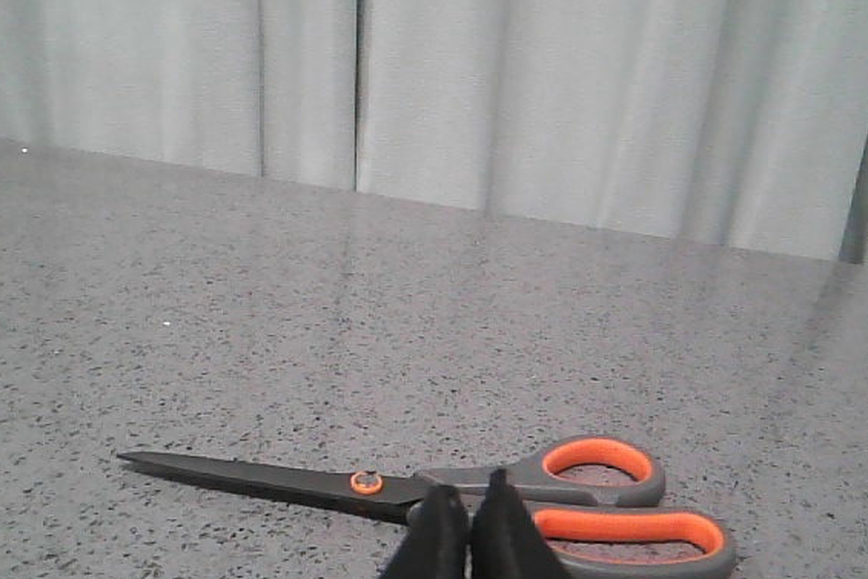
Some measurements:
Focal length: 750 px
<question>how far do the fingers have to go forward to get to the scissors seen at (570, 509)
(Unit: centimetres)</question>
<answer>The scissors seen at (570, 509): 11.7 centimetres.</answer>
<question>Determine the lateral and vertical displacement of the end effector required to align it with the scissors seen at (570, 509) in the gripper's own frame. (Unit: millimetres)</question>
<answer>Move 34 millimetres right and 74 millimetres down.</answer>
